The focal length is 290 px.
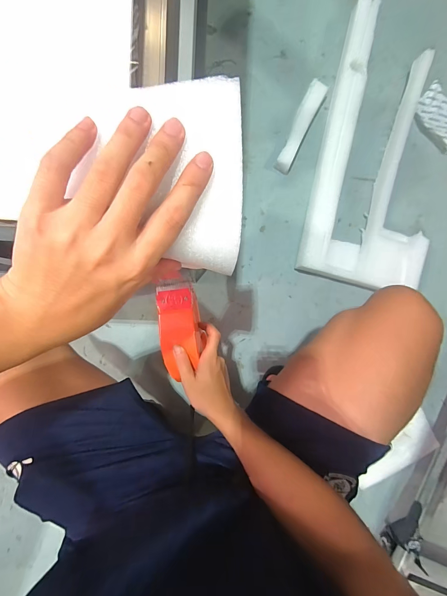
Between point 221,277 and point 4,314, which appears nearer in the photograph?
point 4,314

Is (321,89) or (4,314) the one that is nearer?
(4,314)

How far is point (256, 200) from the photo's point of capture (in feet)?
2.564

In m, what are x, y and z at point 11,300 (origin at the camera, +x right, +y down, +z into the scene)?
(-0.134, 0.001, 0.183)

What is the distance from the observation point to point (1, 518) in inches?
28.33

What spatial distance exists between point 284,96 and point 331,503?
893 millimetres

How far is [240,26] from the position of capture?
30.51 inches

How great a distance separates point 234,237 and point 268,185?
0.629 meters

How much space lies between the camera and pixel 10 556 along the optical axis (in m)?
0.714

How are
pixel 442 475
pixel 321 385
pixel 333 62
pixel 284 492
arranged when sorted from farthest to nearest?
pixel 333 62, pixel 442 475, pixel 321 385, pixel 284 492

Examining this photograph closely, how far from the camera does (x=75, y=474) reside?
15.46 inches

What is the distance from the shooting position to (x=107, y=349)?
74.6cm

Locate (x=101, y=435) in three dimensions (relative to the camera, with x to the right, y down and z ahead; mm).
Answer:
(-187, 210, 436)

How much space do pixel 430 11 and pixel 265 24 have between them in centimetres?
46.4

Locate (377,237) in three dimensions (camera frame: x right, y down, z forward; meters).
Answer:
(0.400, -0.158, 0.772)

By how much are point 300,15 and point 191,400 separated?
100.7 cm

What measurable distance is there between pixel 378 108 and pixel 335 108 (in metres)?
0.145

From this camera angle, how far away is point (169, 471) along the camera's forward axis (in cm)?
42.5

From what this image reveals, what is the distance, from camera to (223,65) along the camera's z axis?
77.2cm

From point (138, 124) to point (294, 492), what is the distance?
1.360 feet

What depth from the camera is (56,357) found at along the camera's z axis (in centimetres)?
47.5

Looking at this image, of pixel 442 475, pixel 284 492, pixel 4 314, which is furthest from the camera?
pixel 442 475

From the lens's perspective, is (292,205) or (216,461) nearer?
(216,461)
